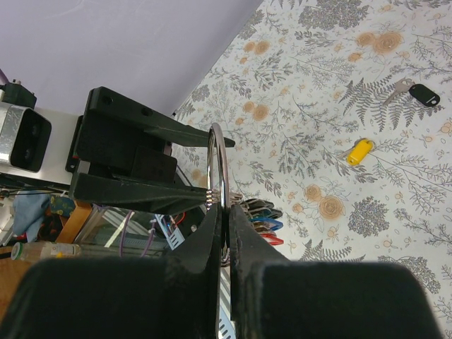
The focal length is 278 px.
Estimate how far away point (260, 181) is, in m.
0.557
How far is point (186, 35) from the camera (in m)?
0.741
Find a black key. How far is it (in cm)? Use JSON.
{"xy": [422, 94], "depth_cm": 42.7}
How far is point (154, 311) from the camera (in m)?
0.030
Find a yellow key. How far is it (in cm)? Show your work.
Pixel: (360, 151)
Opposite edges: (349, 164), (369, 141)
Size in the image = sqrt((369 - 349)^2 + (164 - 141)^2) = 30 px
Physical size ≈ 5.0 cm
Depth = focal length * physical size / size in the image = 278 * 5.0 / 30 = 46.3 cm
